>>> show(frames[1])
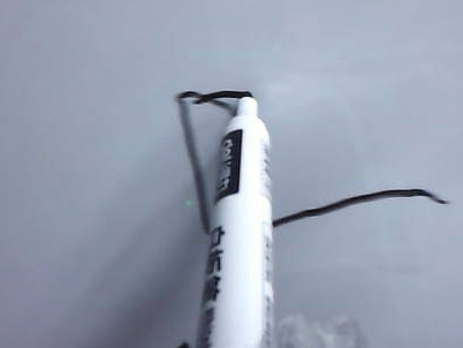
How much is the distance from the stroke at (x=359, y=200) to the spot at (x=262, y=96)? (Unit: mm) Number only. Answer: 48
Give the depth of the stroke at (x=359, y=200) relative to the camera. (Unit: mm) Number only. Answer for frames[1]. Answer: 175
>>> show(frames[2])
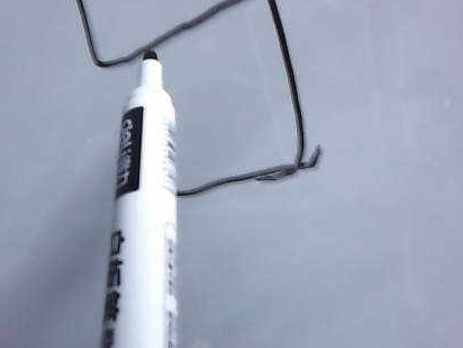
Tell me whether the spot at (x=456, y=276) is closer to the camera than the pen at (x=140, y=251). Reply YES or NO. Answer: NO
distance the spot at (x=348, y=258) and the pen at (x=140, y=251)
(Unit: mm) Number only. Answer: 153
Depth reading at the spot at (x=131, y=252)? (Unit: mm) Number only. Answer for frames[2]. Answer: 108
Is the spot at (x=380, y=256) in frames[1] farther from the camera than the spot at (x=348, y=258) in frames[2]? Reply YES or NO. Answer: NO
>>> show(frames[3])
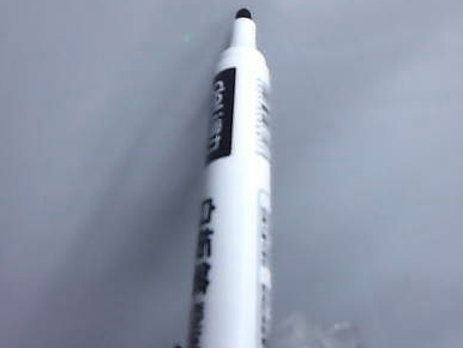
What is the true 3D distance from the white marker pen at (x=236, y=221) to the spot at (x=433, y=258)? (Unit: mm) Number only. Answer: 117
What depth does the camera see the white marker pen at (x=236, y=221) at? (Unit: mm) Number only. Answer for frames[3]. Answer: 112
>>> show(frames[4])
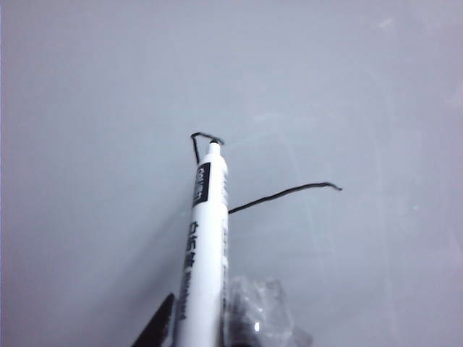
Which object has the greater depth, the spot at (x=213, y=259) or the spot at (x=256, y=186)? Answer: spot at (x=256, y=186)
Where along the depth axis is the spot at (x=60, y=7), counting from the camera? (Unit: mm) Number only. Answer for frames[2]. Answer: 206
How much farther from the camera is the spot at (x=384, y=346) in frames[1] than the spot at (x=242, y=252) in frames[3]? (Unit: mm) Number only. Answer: 84
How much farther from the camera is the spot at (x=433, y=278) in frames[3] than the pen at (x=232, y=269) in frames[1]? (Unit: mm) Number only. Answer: 84
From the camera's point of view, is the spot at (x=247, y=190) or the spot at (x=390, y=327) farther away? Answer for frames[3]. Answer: spot at (x=390, y=327)
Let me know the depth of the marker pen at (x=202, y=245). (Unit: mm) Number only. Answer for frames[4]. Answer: 118
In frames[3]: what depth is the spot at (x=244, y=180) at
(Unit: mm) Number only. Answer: 118
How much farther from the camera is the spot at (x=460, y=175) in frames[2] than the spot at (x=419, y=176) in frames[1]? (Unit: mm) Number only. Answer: 41
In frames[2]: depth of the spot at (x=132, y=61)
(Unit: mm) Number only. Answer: 213
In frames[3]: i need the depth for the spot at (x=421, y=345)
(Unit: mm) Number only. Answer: 224
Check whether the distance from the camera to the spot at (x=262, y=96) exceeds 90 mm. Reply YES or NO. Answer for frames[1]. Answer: YES
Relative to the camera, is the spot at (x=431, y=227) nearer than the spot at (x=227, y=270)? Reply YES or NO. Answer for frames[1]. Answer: NO
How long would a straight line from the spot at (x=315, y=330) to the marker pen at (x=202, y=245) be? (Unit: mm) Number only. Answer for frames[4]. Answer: 163
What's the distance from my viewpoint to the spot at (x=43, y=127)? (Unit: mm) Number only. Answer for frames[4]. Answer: 239
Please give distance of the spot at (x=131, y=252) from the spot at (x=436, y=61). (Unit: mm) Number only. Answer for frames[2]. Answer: 135
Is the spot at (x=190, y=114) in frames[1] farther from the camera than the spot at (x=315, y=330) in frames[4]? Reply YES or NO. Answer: NO
